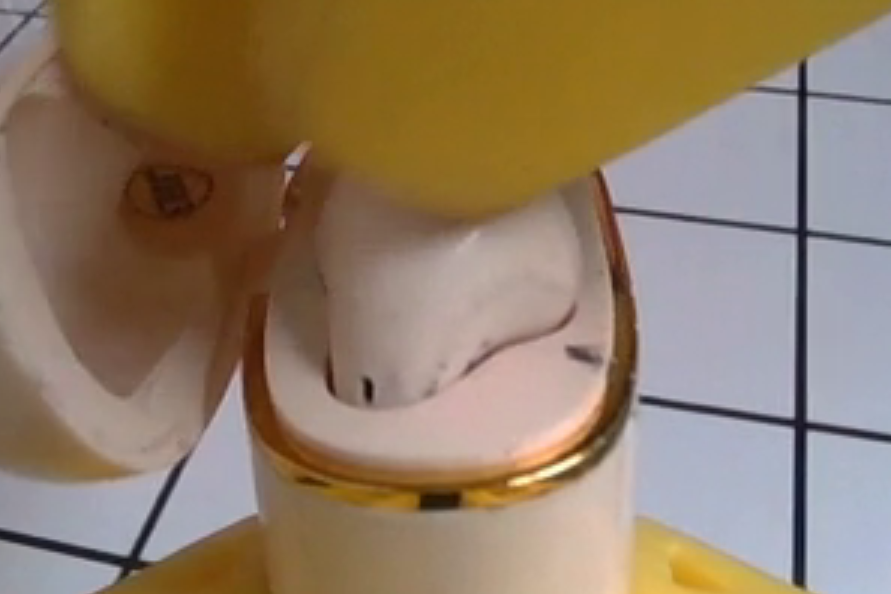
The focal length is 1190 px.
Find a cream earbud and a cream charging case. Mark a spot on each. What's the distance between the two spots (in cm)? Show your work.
Cream earbud: at (421, 304), depth ≈ 6.0 cm
Cream charging case: at (436, 559), depth ≈ 5.9 cm
Difference in the image plane ≈ 1.3 cm
Depth difference = 6.0 − 5.9 = 0.1 cm
Distance = √(difference in the image plane² + depth difference²) = √(1.3² + 0.1²) = 1.3 cm
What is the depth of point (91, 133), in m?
0.08
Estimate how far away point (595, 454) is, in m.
0.06
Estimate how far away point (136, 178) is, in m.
0.08
